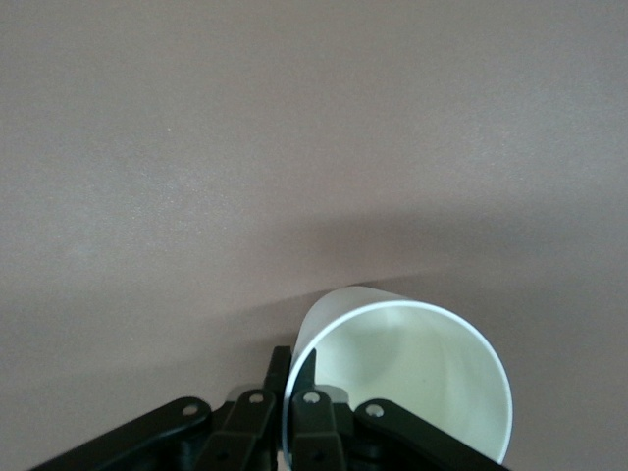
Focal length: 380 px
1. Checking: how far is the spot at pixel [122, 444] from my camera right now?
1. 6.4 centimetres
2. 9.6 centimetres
2
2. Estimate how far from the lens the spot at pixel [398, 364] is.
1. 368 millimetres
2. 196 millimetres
2
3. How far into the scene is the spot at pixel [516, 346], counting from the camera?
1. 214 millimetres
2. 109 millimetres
1
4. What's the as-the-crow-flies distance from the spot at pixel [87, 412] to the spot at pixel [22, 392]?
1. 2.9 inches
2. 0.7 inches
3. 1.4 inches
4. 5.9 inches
3
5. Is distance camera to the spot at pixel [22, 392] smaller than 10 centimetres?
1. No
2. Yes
1
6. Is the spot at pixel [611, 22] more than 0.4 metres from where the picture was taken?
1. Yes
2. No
2
